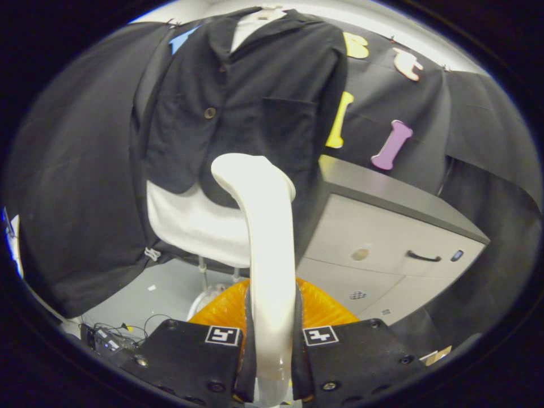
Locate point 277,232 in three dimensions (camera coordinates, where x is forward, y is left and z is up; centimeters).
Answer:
(12.4, -0.4, -2.2)

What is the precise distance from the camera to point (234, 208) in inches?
13.76

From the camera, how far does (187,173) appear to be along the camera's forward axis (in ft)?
1.05

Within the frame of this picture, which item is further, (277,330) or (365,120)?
(365,120)

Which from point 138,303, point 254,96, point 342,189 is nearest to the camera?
point 342,189

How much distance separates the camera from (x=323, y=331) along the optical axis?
0.203ft

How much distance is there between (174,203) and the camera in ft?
1.17

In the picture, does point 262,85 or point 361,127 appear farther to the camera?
point 361,127

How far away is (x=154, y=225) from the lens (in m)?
0.39

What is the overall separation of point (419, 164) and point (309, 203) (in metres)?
0.83

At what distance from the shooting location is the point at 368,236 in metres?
0.27

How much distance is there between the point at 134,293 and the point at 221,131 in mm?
1362

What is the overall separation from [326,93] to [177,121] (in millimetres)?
294

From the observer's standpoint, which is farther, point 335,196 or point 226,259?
point 226,259

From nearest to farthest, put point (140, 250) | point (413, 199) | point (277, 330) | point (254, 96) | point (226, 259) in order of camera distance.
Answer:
point (277, 330)
point (254, 96)
point (413, 199)
point (226, 259)
point (140, 250)

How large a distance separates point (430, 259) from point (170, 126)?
61.5 cm

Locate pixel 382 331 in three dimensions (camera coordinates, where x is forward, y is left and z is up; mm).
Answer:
(52, -50, -66)

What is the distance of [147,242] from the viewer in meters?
1.21

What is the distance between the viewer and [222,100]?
0.28 m

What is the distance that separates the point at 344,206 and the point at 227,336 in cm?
23.9

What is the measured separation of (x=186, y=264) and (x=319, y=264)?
1.36 m

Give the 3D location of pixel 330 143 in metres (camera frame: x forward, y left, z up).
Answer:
(0.714, -0.240, 0.292)

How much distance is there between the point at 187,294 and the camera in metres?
1.05
